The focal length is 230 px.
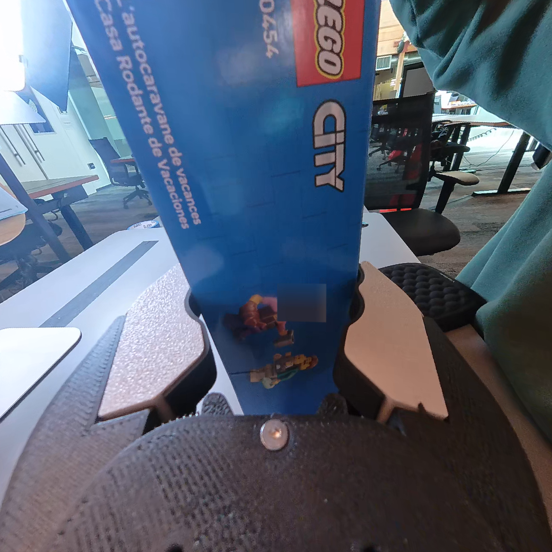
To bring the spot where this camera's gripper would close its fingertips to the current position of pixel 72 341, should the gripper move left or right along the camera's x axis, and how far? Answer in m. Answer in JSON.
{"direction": "left", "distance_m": 0.281}

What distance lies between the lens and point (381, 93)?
487.3 cm

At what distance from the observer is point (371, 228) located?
0.522 m

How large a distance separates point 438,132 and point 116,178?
4.629m

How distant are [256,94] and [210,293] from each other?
0.069 metres

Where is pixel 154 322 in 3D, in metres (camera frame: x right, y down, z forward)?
(-0.044, 0.017, 0.083)

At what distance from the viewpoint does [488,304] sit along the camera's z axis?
0.257 m

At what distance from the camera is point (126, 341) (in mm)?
75

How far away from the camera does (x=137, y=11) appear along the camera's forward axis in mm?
51

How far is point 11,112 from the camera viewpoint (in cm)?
47.0

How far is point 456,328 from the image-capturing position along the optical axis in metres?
0.276

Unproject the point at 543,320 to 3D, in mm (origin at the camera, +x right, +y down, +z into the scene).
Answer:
(224, 38, 194)

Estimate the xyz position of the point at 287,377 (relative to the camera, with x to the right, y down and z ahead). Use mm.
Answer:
(7, 58, 133)

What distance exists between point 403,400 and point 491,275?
324mm

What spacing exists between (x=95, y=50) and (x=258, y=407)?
166 millimetres

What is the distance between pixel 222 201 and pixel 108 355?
59mm

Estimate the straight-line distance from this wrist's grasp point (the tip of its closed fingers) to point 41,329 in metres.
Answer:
0.417

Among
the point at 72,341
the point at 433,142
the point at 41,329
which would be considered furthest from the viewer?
the point at 433,142

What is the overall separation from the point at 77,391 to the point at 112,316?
36.4 centimetres

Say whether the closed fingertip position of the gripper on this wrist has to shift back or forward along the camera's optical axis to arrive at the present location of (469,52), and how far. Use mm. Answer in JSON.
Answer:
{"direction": "forward", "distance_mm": 106}

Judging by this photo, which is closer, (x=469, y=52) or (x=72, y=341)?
(x=469, y=52)

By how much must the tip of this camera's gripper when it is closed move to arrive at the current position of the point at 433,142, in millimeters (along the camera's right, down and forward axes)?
(1905, -1598, 2649)

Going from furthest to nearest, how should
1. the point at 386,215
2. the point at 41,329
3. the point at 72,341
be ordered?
1. the point at 386,215
2. the point at 41,329
3. the point at 72,341

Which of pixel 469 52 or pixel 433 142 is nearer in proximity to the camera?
pixel 469 52

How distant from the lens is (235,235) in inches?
3.28

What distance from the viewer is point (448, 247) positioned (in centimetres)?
101.8

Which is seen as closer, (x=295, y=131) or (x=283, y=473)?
(x=283, y=473)
